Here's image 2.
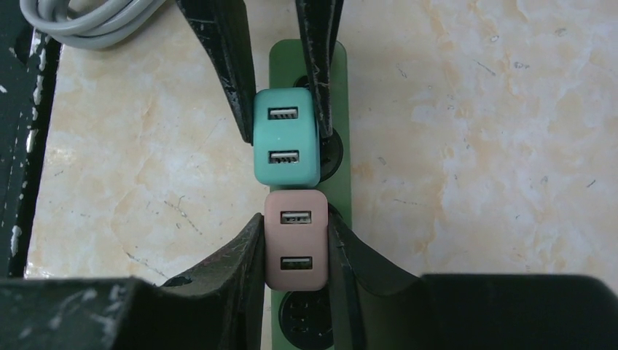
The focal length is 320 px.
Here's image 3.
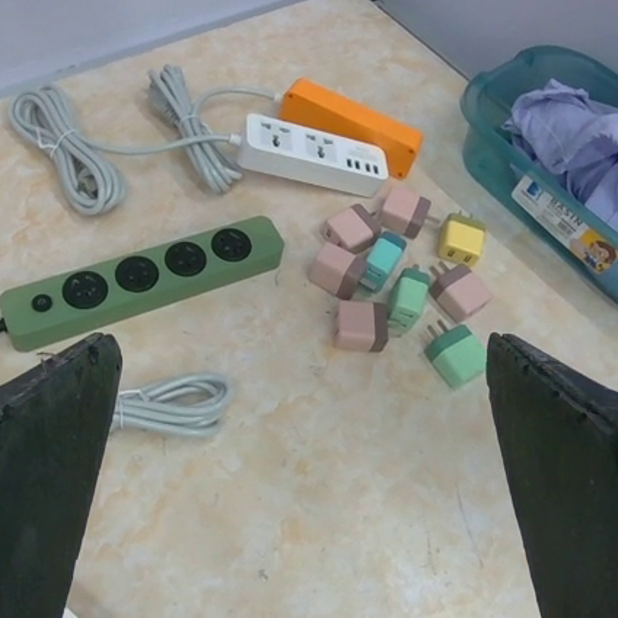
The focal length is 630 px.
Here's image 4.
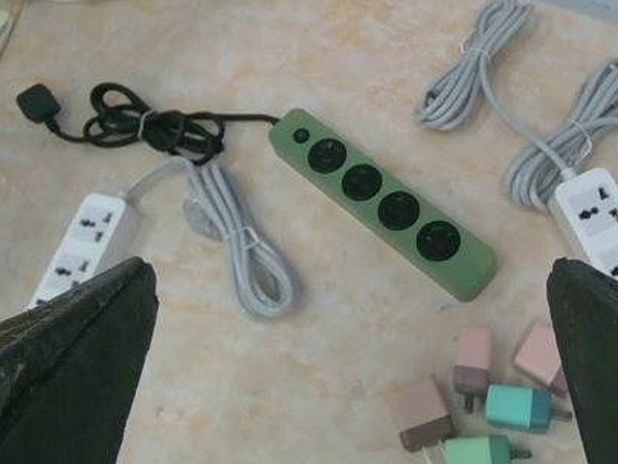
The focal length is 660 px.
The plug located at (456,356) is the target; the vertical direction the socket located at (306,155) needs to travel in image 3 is down.
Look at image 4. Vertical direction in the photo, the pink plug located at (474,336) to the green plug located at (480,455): down.
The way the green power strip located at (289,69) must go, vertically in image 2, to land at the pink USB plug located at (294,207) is down.
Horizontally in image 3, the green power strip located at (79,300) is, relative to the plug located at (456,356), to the left.
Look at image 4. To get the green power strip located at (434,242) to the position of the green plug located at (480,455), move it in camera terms 0.9 in right, 5.5 in down and 3.8 in back.
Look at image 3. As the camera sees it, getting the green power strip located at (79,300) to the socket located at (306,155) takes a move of 7.4 in right, 5.6 in up and 4.7 in forward.
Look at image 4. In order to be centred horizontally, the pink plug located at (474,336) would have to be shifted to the left.
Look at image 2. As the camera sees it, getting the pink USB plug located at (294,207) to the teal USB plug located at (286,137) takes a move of 0.1 in left, 1.1 in up and 0.0 in forward.
